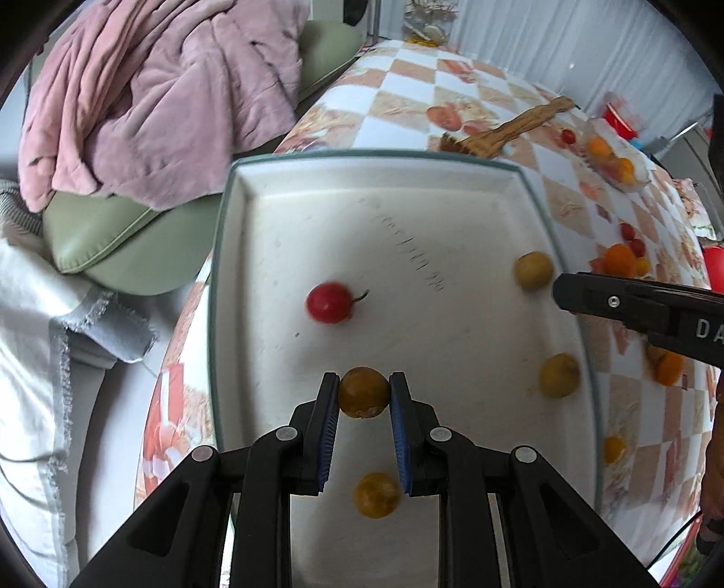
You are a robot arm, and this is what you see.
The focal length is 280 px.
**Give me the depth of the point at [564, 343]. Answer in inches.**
About 5.9 inches.

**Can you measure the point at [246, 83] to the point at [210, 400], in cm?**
About 49.9 centimetres.

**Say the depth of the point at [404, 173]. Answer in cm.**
About 17.7 centimetres.

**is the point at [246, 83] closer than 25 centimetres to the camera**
No.

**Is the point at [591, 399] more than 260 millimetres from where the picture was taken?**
No.

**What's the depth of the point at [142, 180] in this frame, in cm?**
About 29.9 centimetres.

